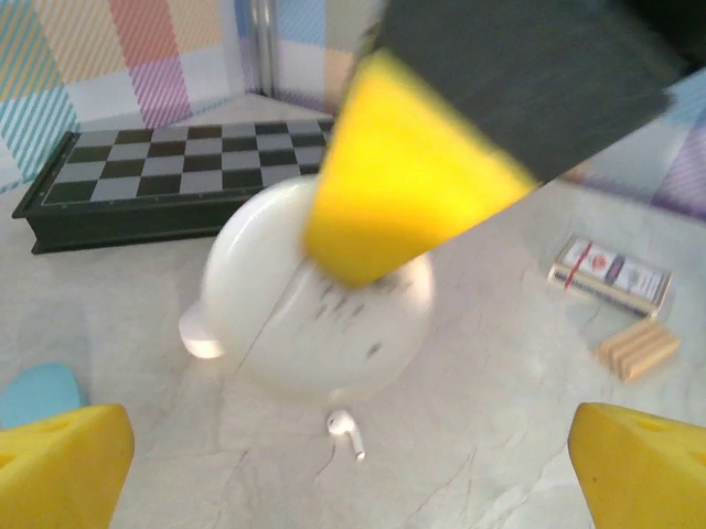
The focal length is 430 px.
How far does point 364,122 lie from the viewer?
6.9 centimetres

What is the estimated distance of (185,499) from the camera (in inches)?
9.51

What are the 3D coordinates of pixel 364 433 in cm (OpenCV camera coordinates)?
(1.1, 10.7, 27.6)

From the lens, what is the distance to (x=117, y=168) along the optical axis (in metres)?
0.444

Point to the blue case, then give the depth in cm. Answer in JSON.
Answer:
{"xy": [39, 391], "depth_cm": 26.2}

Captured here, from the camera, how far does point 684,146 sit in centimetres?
51.7

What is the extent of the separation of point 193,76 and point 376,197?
0.708 meters

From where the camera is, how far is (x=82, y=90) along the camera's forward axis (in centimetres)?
53.9

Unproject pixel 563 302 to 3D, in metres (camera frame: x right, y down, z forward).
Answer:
(0.188, 0.032, 0.375)

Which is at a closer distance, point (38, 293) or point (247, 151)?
point (38, 293)

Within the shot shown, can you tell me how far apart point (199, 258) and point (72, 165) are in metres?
0.181

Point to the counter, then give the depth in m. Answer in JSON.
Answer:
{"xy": [496, 441], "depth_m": 0.275}

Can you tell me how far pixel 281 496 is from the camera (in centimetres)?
24.5

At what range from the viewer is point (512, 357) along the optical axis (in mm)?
326

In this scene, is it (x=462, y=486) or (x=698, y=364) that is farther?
(x=698, y=364)

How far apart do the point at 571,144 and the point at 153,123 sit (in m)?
0.687

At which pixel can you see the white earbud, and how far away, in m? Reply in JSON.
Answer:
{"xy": [348, 432], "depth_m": 0.276}

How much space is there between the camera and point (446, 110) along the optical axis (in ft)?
0.218

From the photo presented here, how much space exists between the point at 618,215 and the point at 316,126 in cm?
37.1

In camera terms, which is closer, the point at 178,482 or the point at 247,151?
the point at 178,482
